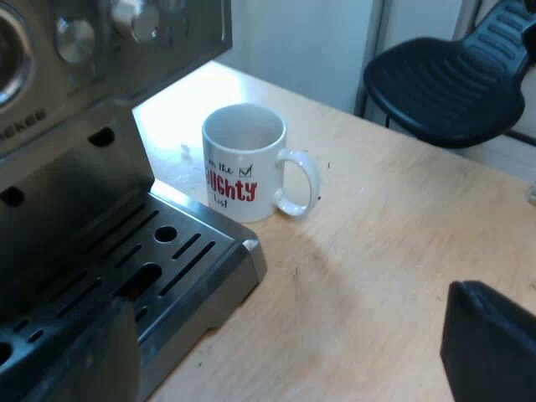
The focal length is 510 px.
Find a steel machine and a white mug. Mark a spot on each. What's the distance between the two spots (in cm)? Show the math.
Steel machine: at (75, 193), depth ≈ 40.1 cm
White mug: at (244, 162), depth ≈ 45.9 cm
Offset across the image ≈ 13.2 cm
Depth offset = 45.9 − 40.1 = 5.8 cm
Straight-line distance = √(offset across the image² + depth offset²) = √(13.2² + 5.8²) = 14.4 cm
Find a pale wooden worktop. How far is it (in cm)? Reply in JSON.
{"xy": [378, 276], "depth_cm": 47.7}
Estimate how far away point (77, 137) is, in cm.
24.1
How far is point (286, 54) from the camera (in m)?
1.48
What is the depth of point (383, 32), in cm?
132.6
